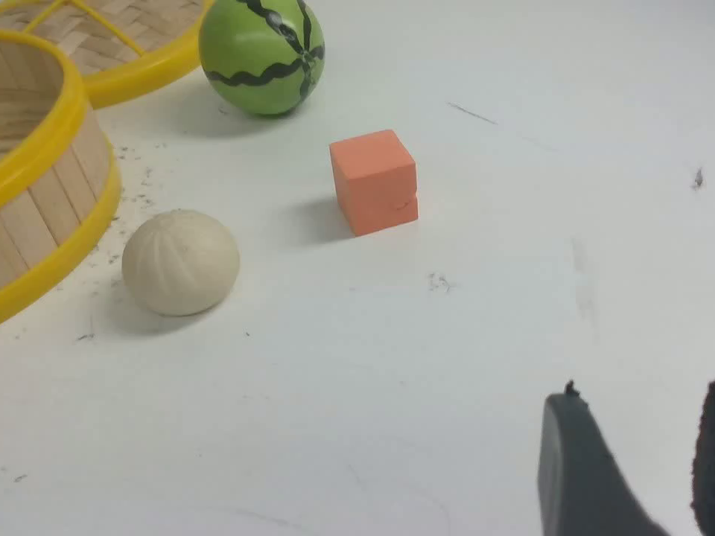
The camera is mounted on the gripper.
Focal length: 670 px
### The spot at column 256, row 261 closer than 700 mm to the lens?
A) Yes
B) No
A) Yes

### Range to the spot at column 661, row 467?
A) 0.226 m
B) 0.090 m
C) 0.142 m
A) 0.226 m

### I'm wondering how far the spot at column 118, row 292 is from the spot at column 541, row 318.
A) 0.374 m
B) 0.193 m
B) 0.193 m

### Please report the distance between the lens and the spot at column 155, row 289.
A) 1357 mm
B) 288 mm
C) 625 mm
B) 288 mm

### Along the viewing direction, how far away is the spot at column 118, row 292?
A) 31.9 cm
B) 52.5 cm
A) 31.9 cm

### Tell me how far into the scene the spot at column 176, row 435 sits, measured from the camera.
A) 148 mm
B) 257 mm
B) 257 mm

